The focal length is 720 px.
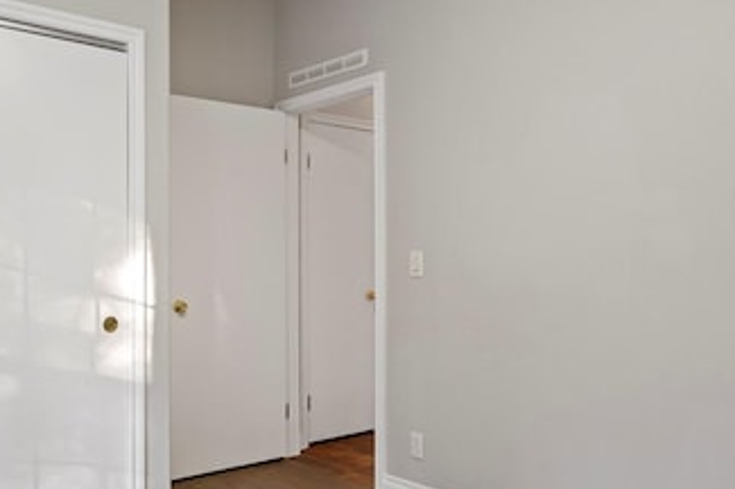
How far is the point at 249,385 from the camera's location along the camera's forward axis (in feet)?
13.0

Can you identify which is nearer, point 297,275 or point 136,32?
point 136,32

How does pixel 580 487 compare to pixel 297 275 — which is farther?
pixel 297 275

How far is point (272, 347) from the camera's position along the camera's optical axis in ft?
13.3

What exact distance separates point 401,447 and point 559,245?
4.15 feet

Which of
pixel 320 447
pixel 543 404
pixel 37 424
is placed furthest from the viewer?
pixel 320 447

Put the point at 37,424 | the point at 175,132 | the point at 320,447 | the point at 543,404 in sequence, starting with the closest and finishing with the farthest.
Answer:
the point at 37,424 < the point at 543,404 < the point at 175,132 < the point at 320,447

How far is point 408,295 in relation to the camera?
3539mm

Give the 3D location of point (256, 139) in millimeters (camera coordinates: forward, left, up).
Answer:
(4015, 628, 581)

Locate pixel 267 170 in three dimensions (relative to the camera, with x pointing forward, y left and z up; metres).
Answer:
(4.06, 0.57, 0.41)

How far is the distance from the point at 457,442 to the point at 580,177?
128 cm

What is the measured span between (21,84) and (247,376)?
1.99 m

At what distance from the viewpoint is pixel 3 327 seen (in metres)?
2.50

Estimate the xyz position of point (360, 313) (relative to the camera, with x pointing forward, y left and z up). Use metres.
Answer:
(4.60, 0.06, -0.44)

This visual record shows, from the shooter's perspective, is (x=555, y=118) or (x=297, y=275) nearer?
(x=555, y=118)

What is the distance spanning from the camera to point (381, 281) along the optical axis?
143 inches

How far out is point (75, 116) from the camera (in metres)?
2.74

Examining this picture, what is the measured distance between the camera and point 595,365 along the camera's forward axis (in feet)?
9.56

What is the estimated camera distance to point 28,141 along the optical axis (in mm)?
2597

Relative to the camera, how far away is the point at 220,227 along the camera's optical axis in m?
3.85

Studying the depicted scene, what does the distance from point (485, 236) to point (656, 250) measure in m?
0.72

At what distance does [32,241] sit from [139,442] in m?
0.94

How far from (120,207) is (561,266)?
1.80m
